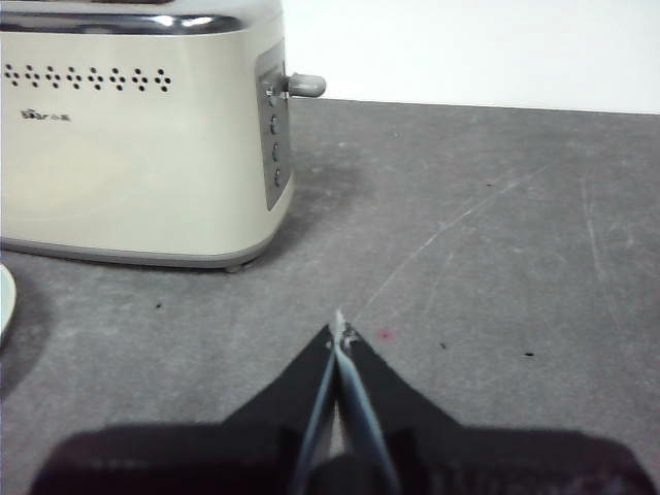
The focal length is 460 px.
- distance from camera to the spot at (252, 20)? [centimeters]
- Roughly 28.2cm from the viewpoint.
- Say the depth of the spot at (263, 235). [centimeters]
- It's roughly 35.7cm from the lens.
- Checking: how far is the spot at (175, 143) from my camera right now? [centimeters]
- The spot at (175, 143) sits about 29.4cm away.
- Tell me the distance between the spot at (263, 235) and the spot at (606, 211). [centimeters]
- approx 32.7cm
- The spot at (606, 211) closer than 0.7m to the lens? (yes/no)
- Yes
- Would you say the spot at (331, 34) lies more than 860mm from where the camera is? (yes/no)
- No
